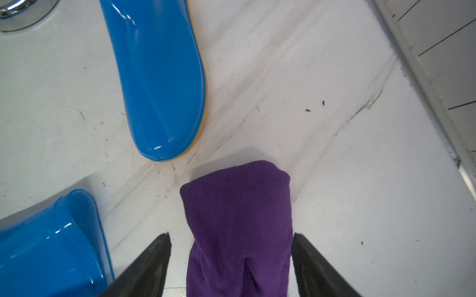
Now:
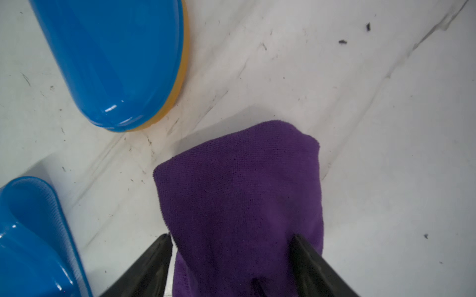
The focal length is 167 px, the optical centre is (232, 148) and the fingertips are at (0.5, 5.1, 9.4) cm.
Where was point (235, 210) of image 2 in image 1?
[236, 218]
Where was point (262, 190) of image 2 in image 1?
[253, 205]
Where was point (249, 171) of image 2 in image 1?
[245, 192]
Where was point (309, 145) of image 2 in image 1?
[283, 177]
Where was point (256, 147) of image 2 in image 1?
[250, 177]
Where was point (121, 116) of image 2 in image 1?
[164, 152]
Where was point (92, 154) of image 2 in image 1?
[128, 174]
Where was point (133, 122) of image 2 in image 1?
[170, 156]
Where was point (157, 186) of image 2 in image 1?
[183, 200]
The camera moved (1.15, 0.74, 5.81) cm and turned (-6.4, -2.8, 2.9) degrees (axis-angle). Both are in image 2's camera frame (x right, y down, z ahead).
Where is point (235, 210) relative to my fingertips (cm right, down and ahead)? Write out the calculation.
Same point in image 1: (236, 218)
Lens distortion: small, but non-square pixels can throw off triangulation
Depth ≈ 8.8 cm
Right of the camera ≈ 0.1 cm
Down from the camera ≈ 3.1 cm
Offset = (right, down, depth) - fingertips = (0.1, 3.1, 8.8) - (0.5, 5.1, 9.4) = (-0.4, -2.0, -0.6) cm
Is that point where the fingertips would close? no
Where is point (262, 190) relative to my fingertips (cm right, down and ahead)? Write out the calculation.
Same point in image 1: (253, 205)
Lens distortion: small
Without the rotation = (253, 205) rotated by (6.4, 2.8, -2.9) degrees = (263, 184)
Parallax in y = 184 - 190 = -6 px, too small to triangulate
Depth ≈ 9.0 cm
Right of the camera ≈ 1.6 cm
Down from the camera ≈ 2.1 cm
Offset = (right, down, depth) - fingertips = (1.6, 2.1, 9.0) - (0.5, 5.1, 9.4) = (1.1, -3.0, -0.4) cm
Is that point where the fingertips would close? no
